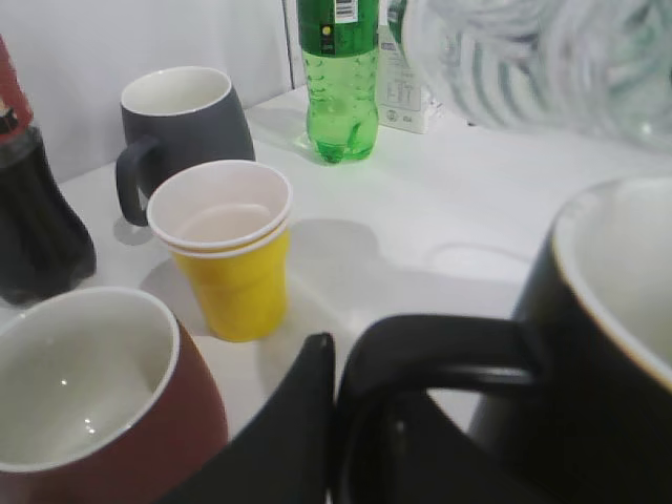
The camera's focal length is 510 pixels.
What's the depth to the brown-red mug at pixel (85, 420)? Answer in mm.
Roughly 236 millimeters from the viewpoint.

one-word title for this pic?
Drinkware

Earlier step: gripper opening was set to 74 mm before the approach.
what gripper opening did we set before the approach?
It was set to 74 mm.

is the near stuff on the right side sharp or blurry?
Blurry, out of focus.

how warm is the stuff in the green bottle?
Can't tell from a photo.

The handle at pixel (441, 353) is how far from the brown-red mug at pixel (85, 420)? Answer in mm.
I'd say 213 millimeters.

